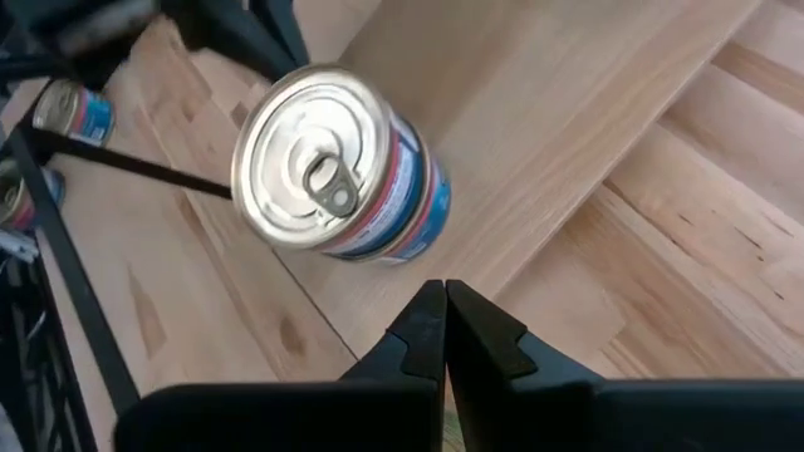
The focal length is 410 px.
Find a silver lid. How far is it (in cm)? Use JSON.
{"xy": [310, 151], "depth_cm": 18.6}
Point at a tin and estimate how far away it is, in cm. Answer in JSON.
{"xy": [73, 113], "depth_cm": 45.9}
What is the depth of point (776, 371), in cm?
20.0
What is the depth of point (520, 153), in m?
0.23
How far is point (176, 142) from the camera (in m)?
0.43
